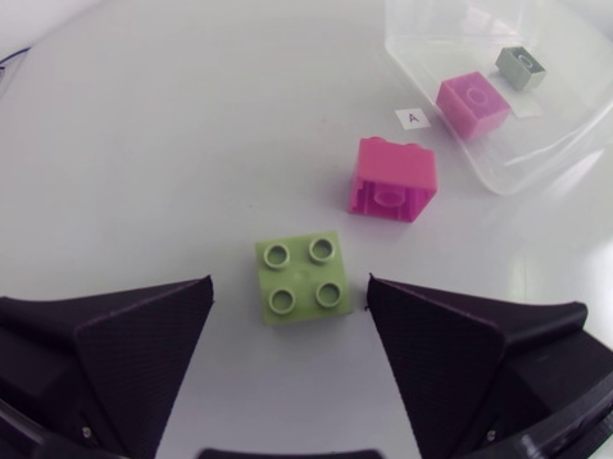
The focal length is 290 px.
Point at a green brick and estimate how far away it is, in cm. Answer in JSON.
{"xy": [305, 275], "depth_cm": 9.9}
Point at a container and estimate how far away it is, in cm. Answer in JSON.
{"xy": [485, 26], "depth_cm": 18.6}
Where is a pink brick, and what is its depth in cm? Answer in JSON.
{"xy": [394, 191], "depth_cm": 10.8}
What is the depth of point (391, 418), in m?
0.091
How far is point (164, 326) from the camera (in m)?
0.069
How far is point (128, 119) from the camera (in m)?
0.169
